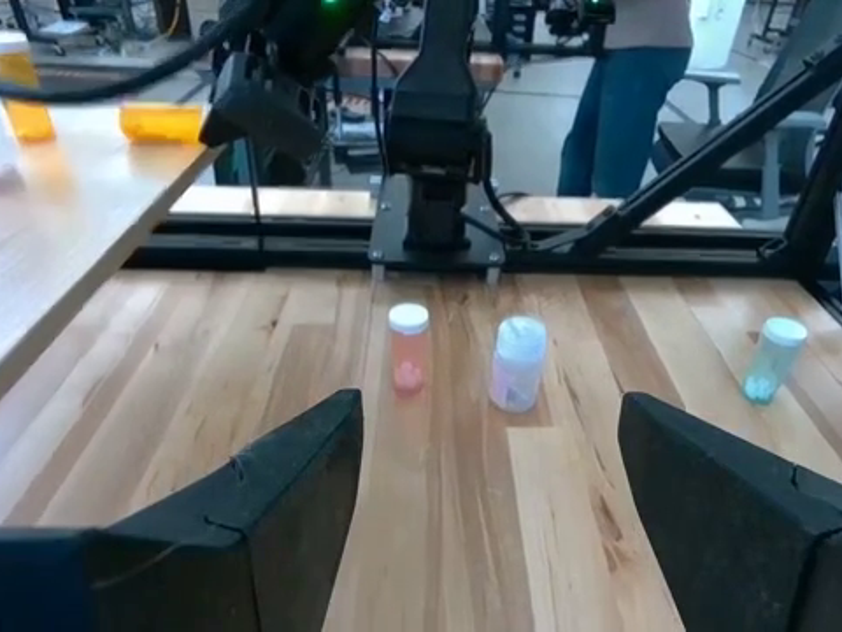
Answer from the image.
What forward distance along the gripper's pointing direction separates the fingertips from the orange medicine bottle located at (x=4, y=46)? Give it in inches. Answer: about 11 inches
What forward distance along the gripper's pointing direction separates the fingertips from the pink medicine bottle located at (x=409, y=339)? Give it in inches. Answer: about 10 inches
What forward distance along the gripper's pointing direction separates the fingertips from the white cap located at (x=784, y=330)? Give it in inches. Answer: about 10 inches
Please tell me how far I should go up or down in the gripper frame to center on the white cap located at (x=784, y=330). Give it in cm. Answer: down: 8 centimetres
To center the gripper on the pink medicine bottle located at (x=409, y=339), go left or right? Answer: left
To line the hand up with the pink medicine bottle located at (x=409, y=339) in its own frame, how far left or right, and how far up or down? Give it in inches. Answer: left: 2 inches, down: 3 inches
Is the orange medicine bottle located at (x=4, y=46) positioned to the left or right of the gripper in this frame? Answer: left
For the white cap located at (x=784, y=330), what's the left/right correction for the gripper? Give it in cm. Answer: right: 21 centimetres
